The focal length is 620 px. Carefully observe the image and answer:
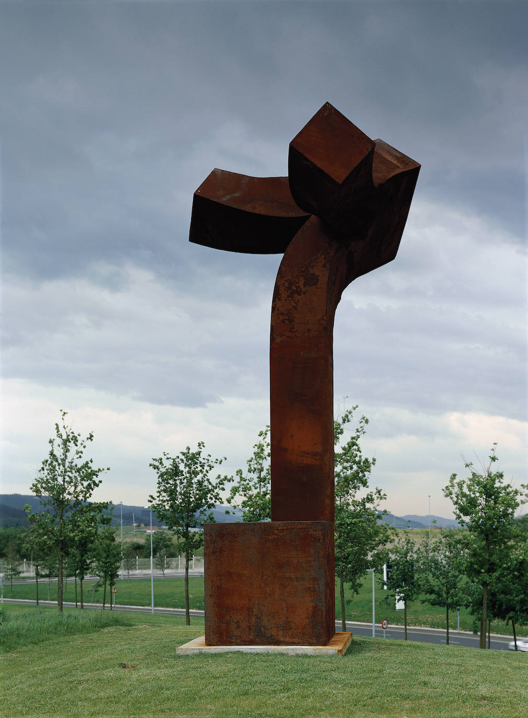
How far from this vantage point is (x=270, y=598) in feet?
30.4

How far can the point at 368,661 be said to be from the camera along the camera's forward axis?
8680 mm

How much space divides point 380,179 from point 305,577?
266 inches

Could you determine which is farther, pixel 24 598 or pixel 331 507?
pixel 24 598

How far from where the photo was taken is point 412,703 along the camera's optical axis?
6645mm

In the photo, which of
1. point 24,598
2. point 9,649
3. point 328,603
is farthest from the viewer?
point 24,598

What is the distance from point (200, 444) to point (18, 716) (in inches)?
689

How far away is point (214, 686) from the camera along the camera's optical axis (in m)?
7.32

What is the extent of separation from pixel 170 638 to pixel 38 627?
3994 millimetres

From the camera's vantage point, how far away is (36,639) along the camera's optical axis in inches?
526

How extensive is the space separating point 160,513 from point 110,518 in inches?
103

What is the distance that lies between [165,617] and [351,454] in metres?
16.6

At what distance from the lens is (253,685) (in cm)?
728

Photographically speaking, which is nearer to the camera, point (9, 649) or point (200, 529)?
point (9, 649)

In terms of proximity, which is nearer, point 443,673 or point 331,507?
point 443,673

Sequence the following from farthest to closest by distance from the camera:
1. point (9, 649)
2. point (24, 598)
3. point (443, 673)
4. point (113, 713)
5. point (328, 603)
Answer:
point (24, 598) > point (9, 649) > point (328, 603) > point (443, 673) > point (113, 713)

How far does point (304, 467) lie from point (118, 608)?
40774mm

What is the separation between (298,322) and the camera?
10711mm

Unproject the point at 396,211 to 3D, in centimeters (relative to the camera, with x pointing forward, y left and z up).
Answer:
(1212, -259, 288)

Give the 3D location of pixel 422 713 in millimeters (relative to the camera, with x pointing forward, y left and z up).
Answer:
(6293, -1608, -3585)

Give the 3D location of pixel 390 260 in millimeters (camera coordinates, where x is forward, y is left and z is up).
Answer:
(13398, -2737, 2124)

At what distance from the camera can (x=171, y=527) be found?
23.8m

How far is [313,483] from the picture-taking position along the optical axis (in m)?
10.2
